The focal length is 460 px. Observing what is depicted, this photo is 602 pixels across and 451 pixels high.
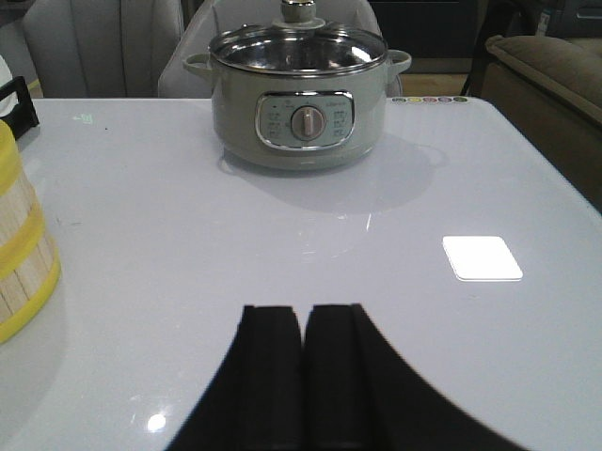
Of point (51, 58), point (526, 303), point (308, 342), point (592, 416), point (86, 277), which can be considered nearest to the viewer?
point (308, 342)

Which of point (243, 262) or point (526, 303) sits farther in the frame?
point (243, 262)

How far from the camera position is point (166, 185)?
603 millimetres

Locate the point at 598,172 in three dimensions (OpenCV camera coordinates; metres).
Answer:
(0.695, -0.098, 1.081)

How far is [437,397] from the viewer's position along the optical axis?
0.080 metres

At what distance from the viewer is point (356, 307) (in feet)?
0.381

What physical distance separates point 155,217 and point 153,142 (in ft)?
0.682

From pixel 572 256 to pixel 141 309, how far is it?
43.2 centimetres

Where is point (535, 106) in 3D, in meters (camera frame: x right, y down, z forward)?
(0.684, -0.311, 1.344)

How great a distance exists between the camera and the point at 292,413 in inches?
3.22

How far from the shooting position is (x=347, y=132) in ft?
1.890

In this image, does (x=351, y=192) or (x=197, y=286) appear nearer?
(x=197, y=286)

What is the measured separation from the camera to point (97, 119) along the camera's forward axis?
0.774 m

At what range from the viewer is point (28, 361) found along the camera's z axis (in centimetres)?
37.4

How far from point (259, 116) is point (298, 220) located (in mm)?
136

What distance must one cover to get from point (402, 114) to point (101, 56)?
1.068m

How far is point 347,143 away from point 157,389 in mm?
365

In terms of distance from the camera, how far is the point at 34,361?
14.74 inches

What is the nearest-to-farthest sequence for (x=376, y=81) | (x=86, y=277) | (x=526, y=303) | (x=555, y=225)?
(x=526, y=303) → (x=86, y=277) → (x=555, y=225) → (x=376, y=81)

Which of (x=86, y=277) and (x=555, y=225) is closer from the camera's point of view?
(x=86, y=277)

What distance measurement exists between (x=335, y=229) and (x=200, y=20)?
0.630 metres

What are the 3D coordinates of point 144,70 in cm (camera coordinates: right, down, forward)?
(-46.8, -43.8, 142.0)

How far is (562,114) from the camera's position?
122.4 centimetres
